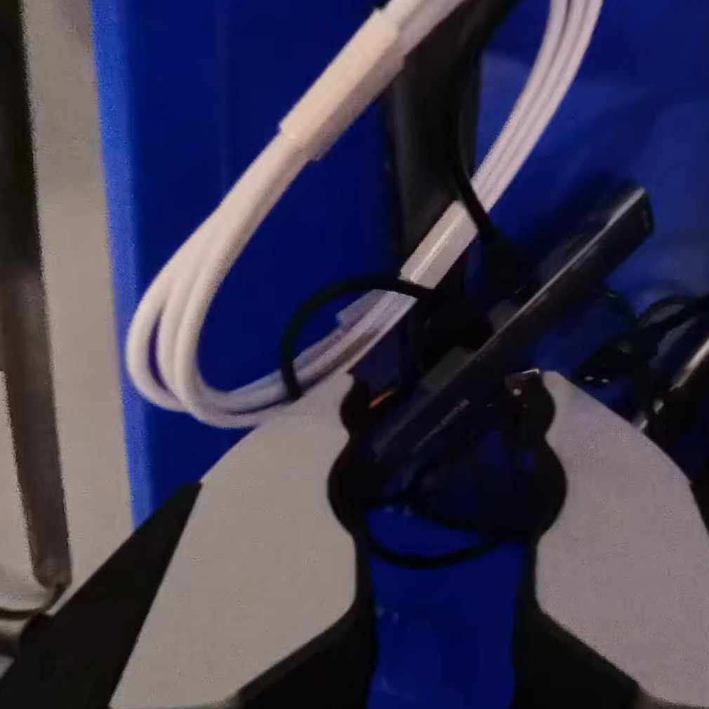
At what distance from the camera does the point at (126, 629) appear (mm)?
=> In this image, the depth of the point at (126, 629) is roughly 71 mm.
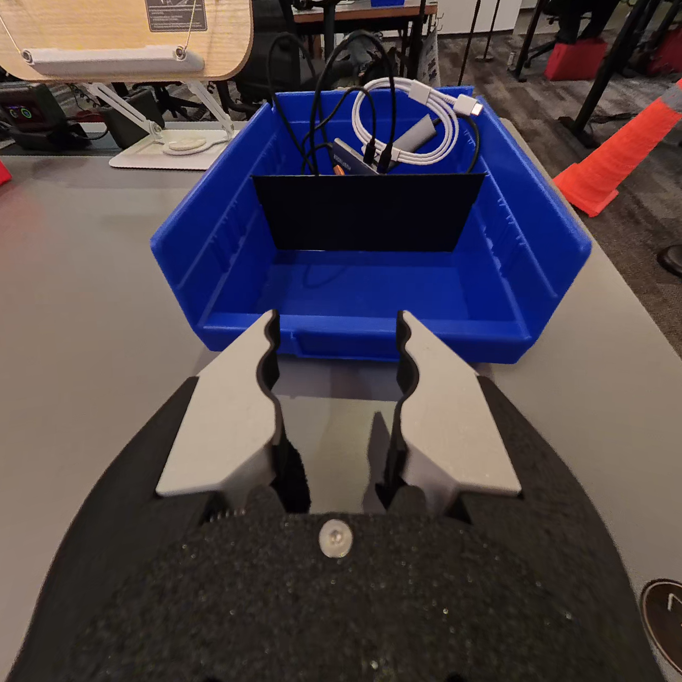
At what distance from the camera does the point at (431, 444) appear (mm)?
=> In this image, the depth of the point at (431, 444) is roughly 70 mm.
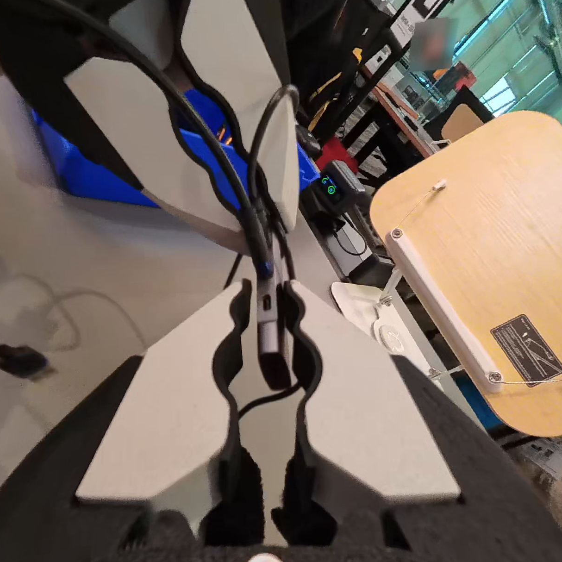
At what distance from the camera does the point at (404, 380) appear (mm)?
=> In this image, the depth of the point at (404, 380) is roughly 86 mm.
